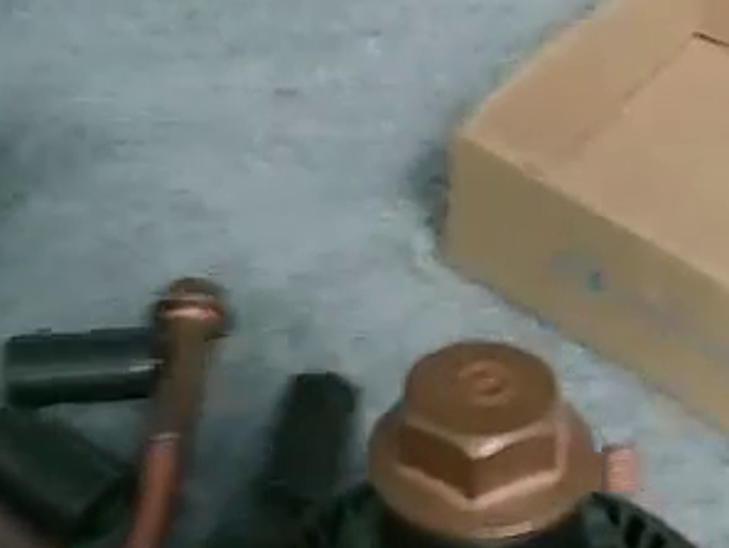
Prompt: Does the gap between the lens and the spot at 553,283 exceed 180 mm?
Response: yes

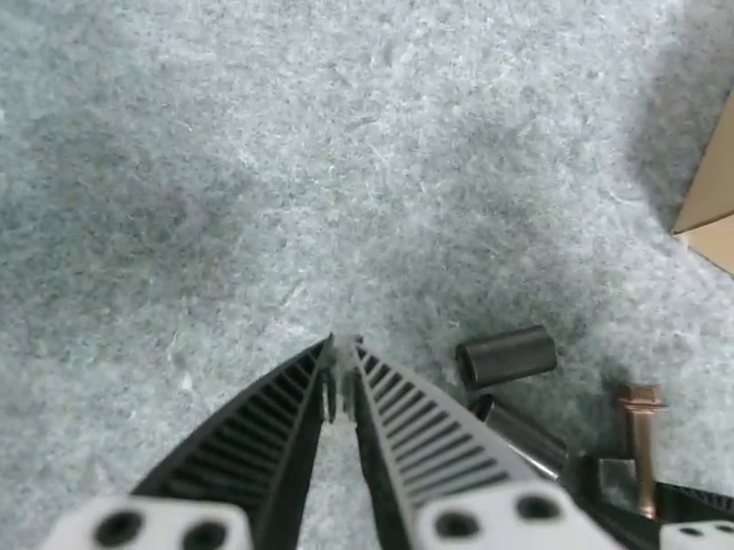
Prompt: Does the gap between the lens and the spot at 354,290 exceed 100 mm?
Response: yes

